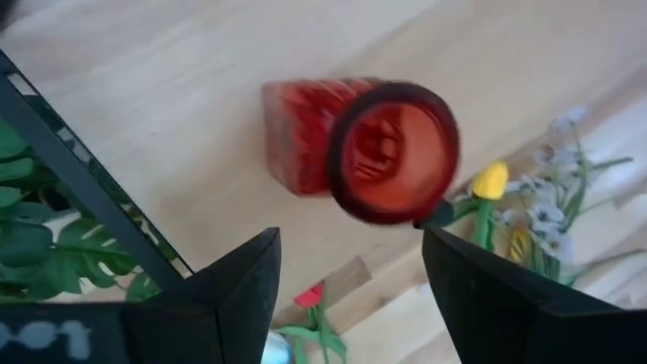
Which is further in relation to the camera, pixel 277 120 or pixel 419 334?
pixel 419 334

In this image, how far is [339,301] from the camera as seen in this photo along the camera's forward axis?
1.268 feet

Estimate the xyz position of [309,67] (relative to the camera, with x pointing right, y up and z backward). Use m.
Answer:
(-0.008, 0.063, -0.174)

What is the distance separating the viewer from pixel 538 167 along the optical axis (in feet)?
1.331

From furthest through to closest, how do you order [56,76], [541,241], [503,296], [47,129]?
[541,241] > [56,76] > [47,129] > [503,296]

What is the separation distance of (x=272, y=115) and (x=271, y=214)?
0.191 ft

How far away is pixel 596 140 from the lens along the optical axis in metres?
0.417

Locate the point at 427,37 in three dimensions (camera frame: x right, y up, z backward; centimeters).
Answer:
(5.8, 8.4, -18.6)

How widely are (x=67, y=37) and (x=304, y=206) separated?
0.137 meters

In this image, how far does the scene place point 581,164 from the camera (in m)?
0.413

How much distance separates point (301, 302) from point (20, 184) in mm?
257

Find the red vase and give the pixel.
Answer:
(389, 152)

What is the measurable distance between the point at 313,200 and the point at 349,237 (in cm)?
3.4

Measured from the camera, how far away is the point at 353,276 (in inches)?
15.05

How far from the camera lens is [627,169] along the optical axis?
0.441m

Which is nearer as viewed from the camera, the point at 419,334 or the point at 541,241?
the point at 541,241

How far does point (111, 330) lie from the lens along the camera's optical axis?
0.113 feet

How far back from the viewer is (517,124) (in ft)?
0.703
